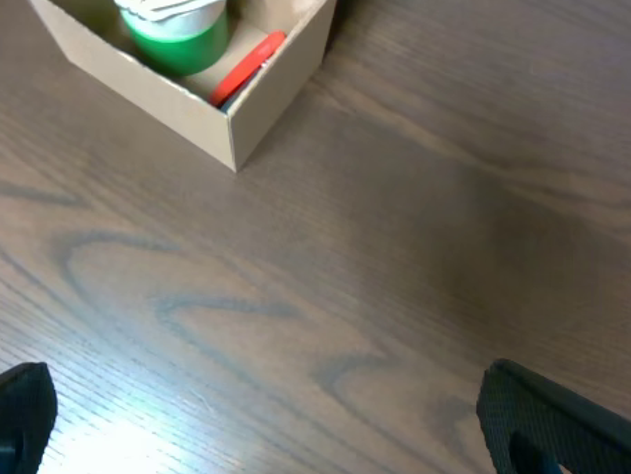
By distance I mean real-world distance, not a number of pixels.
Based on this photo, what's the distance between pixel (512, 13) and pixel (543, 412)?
473mm
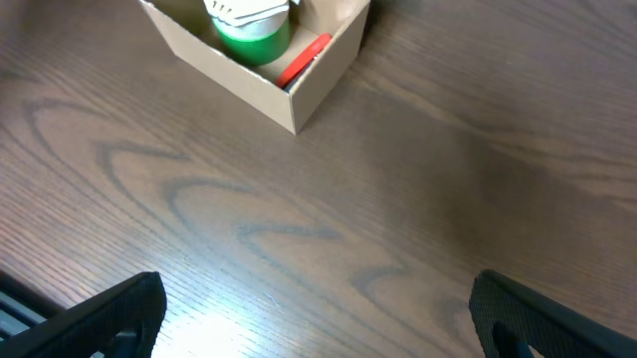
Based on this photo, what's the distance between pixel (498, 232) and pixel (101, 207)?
450mm
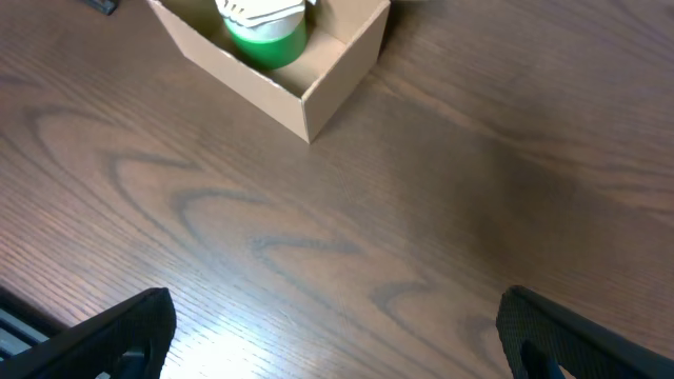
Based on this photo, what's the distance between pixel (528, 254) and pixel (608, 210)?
107mm
